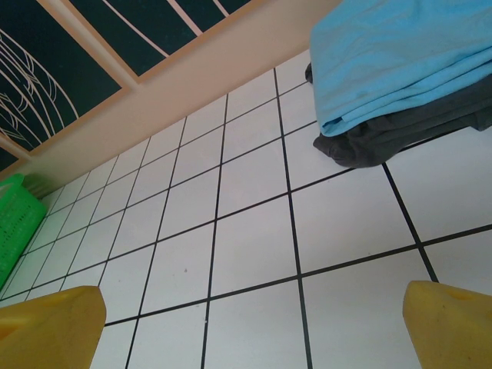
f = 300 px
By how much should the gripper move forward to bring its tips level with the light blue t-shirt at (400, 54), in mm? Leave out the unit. 247
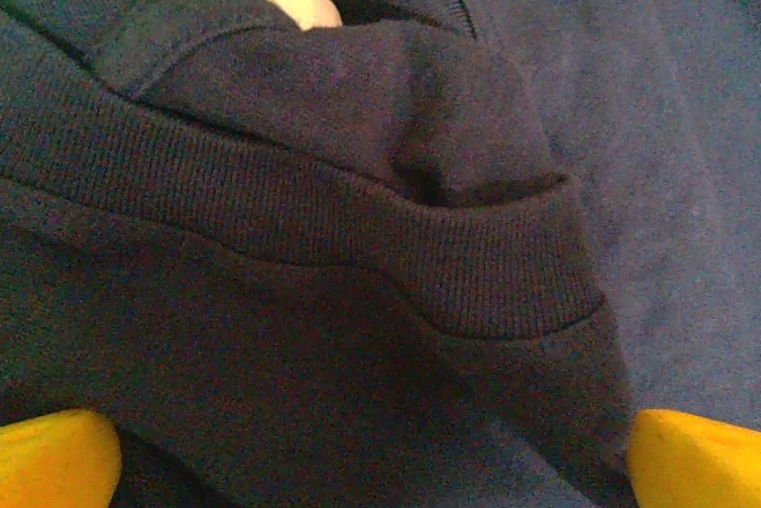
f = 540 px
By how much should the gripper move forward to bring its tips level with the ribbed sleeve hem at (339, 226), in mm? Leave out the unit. 19
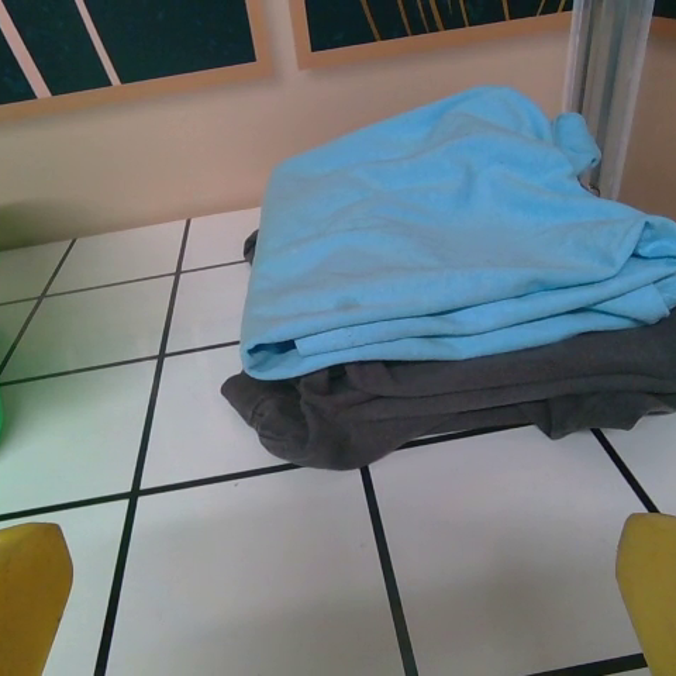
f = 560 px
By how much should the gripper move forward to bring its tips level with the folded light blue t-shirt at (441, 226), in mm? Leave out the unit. 215
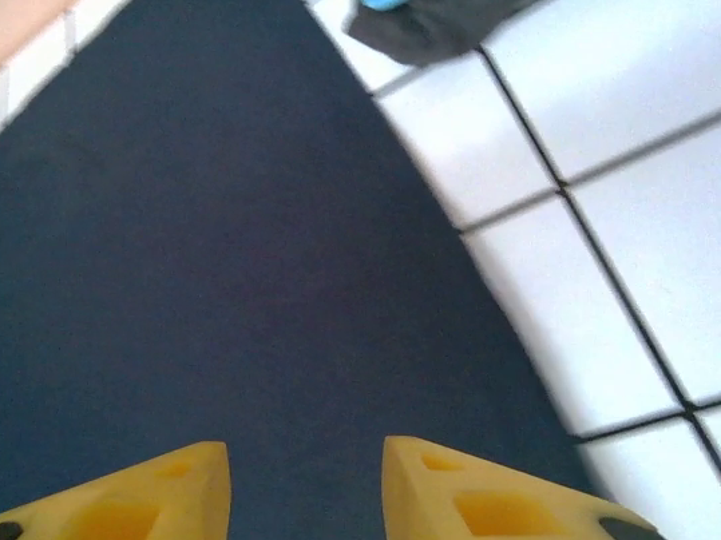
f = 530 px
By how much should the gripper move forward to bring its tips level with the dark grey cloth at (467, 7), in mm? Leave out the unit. 223
